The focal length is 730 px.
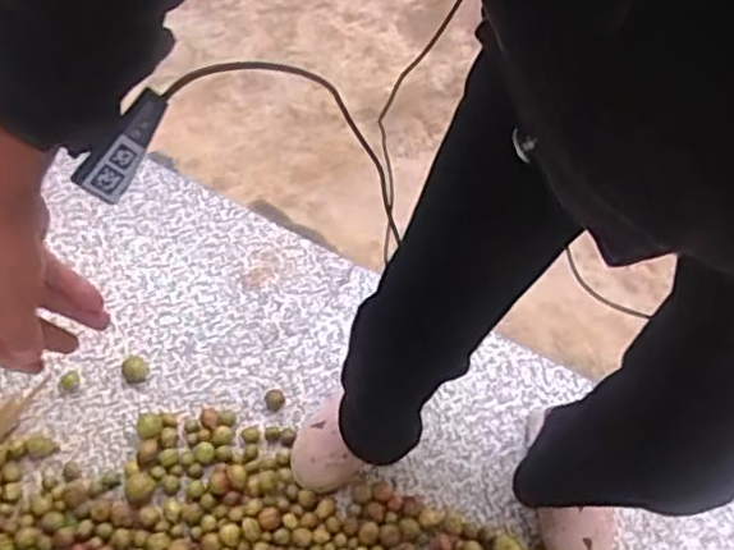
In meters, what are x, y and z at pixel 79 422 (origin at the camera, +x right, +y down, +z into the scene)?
(-0.444, 0.229, 1.133)

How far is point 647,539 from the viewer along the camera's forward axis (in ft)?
3.527

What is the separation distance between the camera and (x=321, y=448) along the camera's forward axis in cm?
106.7

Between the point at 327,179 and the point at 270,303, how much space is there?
21.08 inches

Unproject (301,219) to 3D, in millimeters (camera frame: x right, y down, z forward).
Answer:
(-151, -128, 1680)

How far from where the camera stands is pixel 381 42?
6.527ft

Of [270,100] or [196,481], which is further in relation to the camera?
[270,100]

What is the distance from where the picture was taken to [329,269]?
1307 mm

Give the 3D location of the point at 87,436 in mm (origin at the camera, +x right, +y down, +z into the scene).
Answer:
(-428, 248, 1120)

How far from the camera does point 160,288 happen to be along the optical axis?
50.40 inches

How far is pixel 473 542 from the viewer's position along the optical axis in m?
1.048

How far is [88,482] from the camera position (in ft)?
3.538

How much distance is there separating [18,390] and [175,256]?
1.131 ft

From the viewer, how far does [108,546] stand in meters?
1.027

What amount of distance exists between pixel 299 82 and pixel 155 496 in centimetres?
116.0

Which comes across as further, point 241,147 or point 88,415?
point 241,147

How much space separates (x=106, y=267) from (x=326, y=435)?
525 millimetres

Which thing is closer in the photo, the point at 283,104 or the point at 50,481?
the point at 50,481

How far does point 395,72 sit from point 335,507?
4.068ft

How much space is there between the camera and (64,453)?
1102 millimetres

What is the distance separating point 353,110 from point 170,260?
2.459 feet

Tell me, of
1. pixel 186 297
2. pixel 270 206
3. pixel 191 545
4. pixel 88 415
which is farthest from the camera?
pixel 270 206

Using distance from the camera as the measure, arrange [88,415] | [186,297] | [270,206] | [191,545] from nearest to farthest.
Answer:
1. [191,545]
2. [88,415]
3. [186,297]
4. [270,206]
